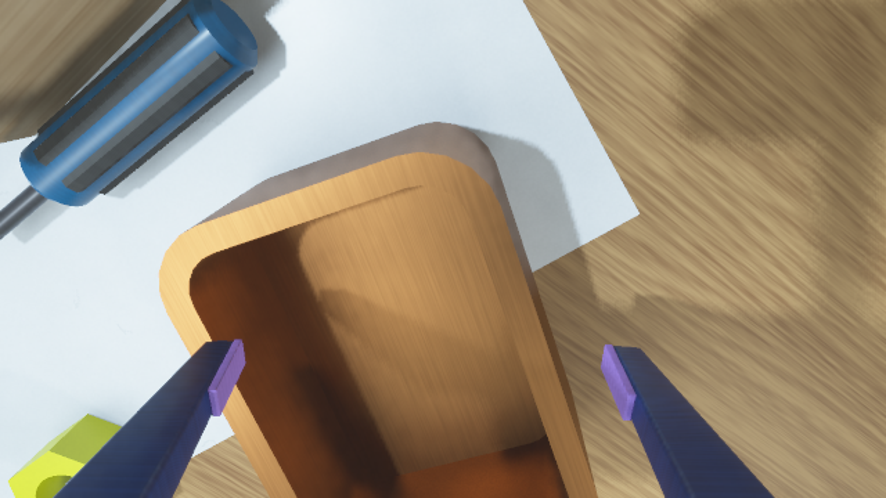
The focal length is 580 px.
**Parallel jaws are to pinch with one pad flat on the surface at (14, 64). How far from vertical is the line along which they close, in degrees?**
90

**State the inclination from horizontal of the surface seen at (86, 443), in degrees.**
90

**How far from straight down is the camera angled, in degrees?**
20

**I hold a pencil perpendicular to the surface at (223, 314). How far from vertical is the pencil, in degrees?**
90

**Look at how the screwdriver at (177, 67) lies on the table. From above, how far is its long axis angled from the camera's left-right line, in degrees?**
35

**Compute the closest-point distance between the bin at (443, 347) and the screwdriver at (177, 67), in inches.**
1

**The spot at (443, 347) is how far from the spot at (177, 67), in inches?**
4

